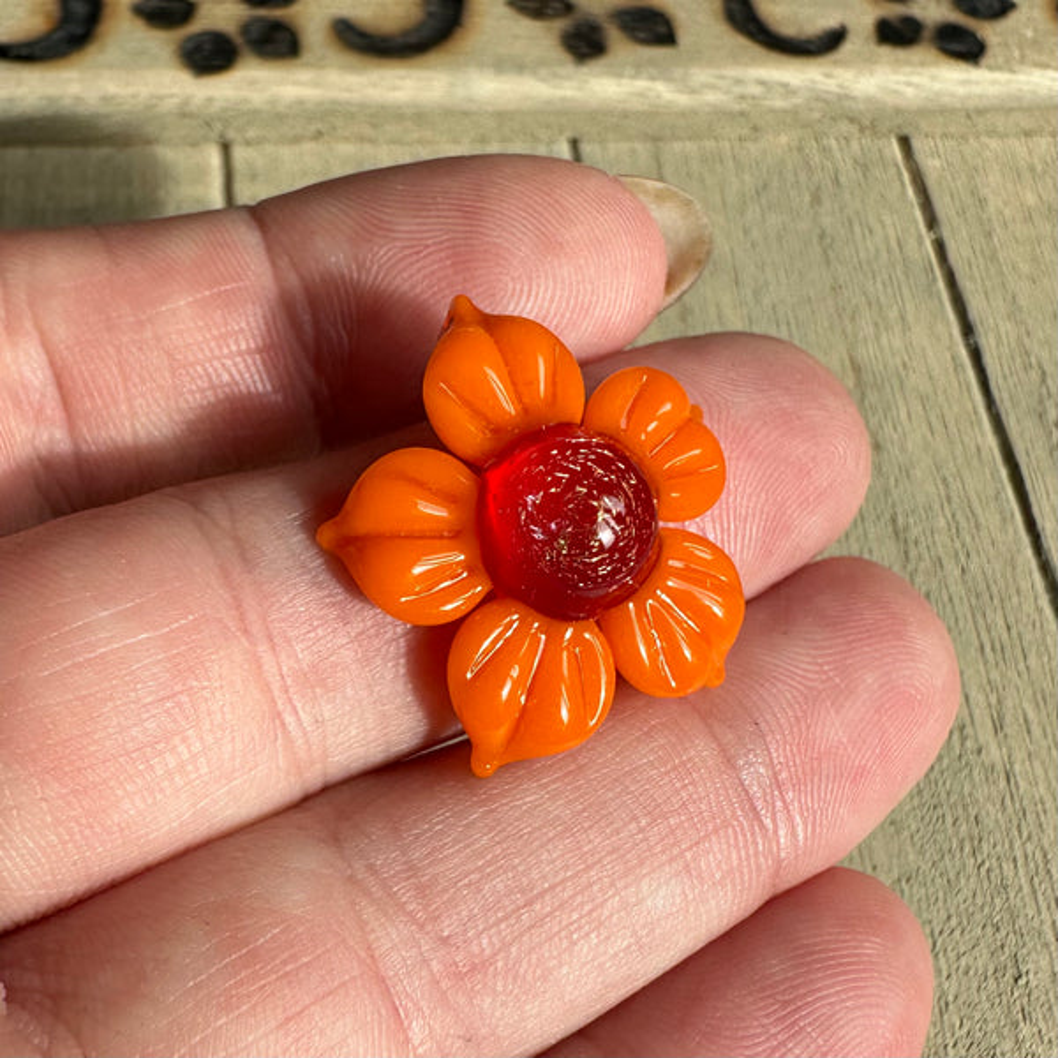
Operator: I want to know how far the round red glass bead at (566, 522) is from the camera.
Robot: 0.117 metres from the camera.
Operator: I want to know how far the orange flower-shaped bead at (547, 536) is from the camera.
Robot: 0.117 metres from the camera.
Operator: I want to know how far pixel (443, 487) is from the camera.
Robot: 0.120 metres from the camera.
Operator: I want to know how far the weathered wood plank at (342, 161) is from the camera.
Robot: 0.158 metres from the camera.
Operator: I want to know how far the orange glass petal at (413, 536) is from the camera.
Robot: 0.119 metres from the camera.
